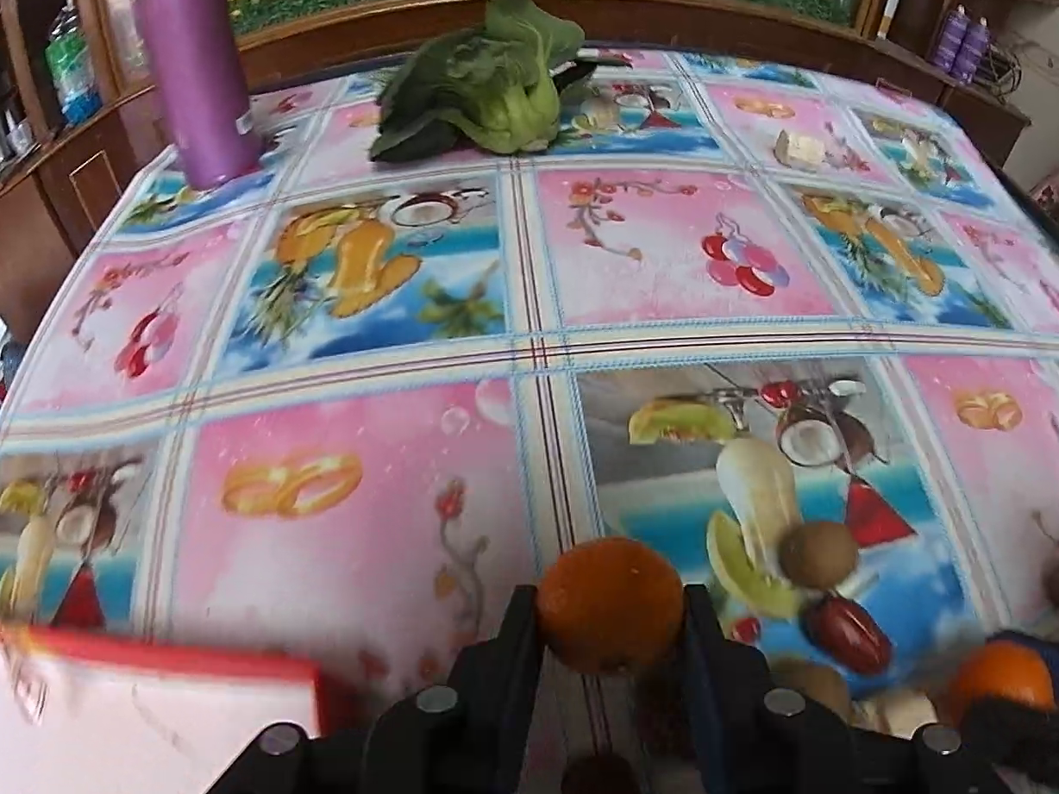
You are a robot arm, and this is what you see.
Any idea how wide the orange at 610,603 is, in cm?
3.0 cm.
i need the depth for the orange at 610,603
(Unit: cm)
10.3 cm.
